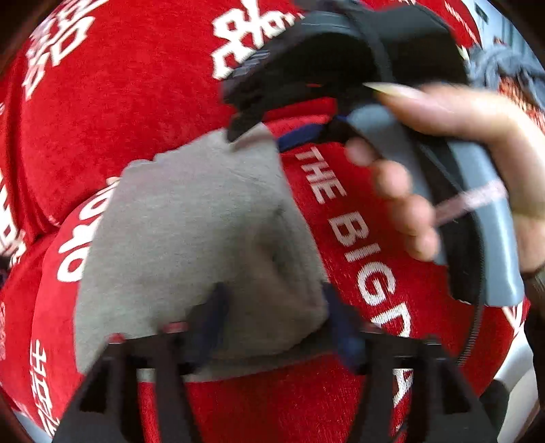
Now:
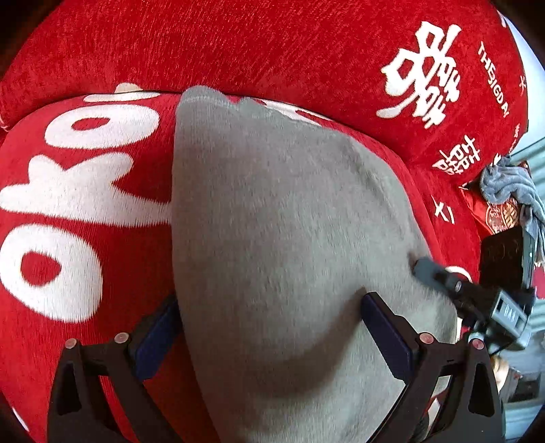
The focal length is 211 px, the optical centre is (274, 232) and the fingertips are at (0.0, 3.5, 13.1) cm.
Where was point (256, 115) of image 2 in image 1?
[161, 159]
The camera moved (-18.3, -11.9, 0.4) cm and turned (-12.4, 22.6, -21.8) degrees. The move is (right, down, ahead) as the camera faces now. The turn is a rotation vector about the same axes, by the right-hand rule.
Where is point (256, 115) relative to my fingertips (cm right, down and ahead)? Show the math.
Match in image 1: (161, 159)
Lens distortion: too large to triangulate
Depth by eye ~ 14.6 cm
Right of the camera ~ -1.4 cm
Down from the camera ~ -9.1 cm
Offset = (right, down, depth) - fingertips = (-1.4, -9.1, 14.6) - (0.0, 3.5, 13.1) = (-1.4, -12.6, 1.5) cm
If I closed now, would that point be between the fingertips? no
